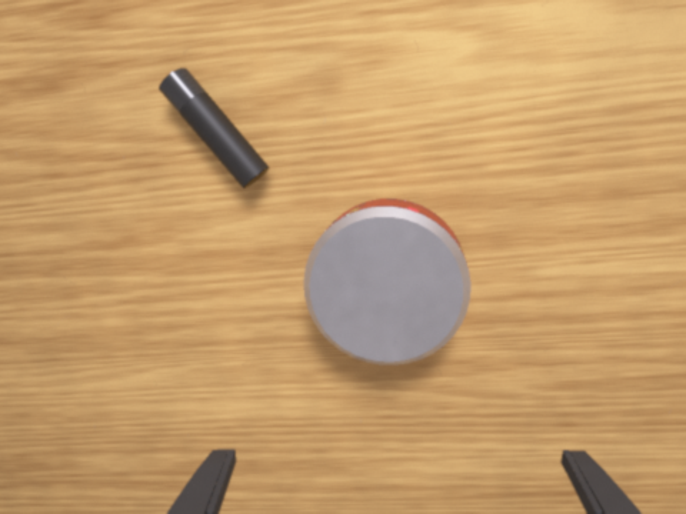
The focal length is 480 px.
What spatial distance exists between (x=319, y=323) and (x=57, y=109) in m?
0.189

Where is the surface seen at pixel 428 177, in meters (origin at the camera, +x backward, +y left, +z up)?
(-0.255, -0.046, 0.042)

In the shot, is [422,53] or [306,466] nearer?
[422,53]

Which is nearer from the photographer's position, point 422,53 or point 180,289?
point 422,53

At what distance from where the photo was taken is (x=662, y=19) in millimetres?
218

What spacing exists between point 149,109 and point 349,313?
156 mm

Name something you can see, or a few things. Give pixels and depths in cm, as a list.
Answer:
- can (388, 281): 23.7 cm
- battery (213, 127): 24.8 cm

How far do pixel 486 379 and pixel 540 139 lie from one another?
5.51 inches

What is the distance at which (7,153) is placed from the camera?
0.289m

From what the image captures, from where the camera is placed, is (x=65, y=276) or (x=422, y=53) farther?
(x=65, y=276)

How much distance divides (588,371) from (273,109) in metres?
0.230

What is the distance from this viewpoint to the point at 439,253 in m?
0.229

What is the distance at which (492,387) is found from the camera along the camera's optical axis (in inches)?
11.09

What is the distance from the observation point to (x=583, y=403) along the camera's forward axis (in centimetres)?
27.5

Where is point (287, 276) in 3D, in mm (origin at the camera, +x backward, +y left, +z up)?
(-283, 32, -11)

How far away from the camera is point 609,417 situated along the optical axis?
27.5cm

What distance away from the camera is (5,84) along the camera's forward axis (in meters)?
0.278

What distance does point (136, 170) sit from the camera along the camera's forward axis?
0.280 m
